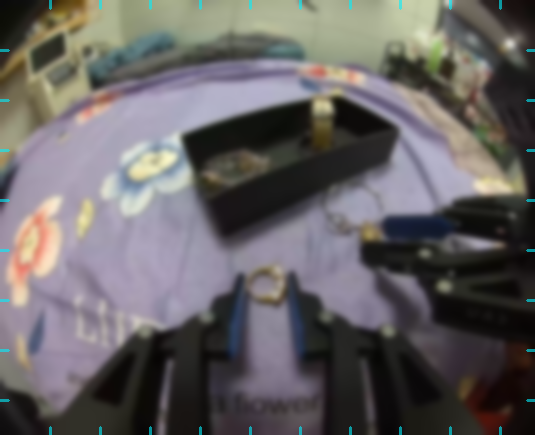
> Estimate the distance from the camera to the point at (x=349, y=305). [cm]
11.2 centimeters
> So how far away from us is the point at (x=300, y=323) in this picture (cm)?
7.6 centimeters
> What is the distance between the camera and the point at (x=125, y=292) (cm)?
11.2 centimeters
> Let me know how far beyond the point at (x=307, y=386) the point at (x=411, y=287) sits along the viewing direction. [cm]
2.7 centimeters
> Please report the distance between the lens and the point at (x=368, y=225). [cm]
14.4 centimeters
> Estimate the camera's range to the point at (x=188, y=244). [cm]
13.9 centimeters
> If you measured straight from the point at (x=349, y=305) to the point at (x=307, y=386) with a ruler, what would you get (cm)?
5.5 centimeters
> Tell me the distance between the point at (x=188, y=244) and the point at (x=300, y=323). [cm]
9.8 centimeters
